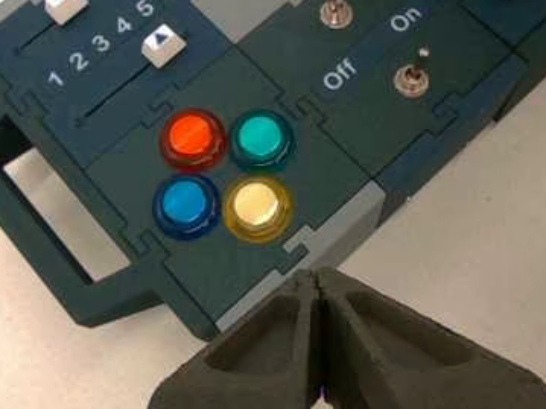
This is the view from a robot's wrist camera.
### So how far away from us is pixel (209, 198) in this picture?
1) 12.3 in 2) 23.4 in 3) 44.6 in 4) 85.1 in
1) 12.3 in

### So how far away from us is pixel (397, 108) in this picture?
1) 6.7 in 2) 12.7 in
2) 12.7 in

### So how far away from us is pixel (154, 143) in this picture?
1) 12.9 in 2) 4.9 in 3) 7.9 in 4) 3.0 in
1) 12.9 in

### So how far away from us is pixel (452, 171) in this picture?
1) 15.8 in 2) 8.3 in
1) 15.8 in

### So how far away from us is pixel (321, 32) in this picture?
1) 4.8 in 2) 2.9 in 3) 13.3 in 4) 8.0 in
3) 13.3 in

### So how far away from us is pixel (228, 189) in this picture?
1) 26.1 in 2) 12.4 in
2) 12.4 in

